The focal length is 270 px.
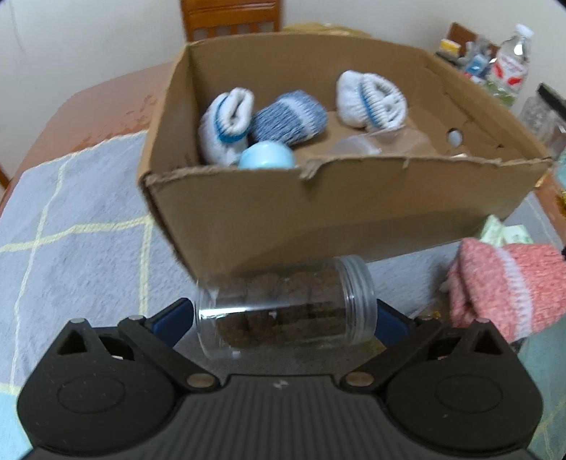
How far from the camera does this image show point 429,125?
294 mm

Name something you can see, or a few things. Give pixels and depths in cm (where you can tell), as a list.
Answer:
- pink sock roll (507, 287): 9.9 cm
- cardboard box (319, 218): 12.5 cm
- empty clear jar (377, 141)
- light blue ball (266, 156): 19.9 cm

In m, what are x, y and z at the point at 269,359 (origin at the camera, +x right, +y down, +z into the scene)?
(-0.008, 0.080, 0.154)

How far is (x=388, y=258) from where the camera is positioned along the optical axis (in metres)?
0.20

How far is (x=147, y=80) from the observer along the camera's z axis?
16.51 inches

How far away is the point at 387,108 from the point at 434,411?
283 mm

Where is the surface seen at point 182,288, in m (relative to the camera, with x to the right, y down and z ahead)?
(-0.072, 0.041, 0.180)

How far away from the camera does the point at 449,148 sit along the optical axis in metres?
0.27

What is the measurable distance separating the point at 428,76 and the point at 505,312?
0.990ft

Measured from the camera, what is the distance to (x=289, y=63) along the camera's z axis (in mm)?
256

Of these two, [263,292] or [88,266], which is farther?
[88,266]

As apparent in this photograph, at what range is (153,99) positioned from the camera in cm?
36.3

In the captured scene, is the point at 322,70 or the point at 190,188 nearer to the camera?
the point at 190,188

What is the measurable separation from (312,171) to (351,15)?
1.26 meters

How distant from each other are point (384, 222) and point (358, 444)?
118 millimetres

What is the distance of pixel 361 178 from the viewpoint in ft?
0.35

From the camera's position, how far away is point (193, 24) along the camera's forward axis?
2.472 feet
